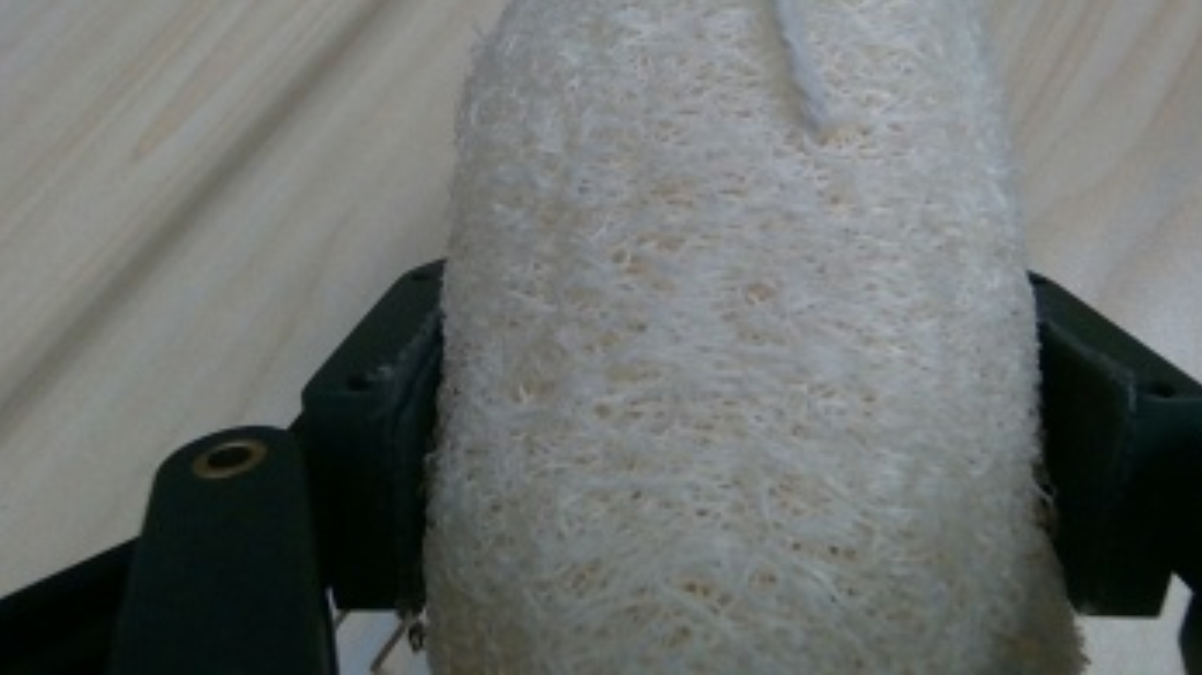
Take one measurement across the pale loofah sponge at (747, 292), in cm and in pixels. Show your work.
Real size ≈ 4.8 cm
Edge pixels: (445, 292), (1030, 292)
Size in pixels = 1030 − 445 = 585 px
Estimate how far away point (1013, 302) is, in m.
0.060
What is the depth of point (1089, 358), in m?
0.071
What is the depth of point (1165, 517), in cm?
6.6
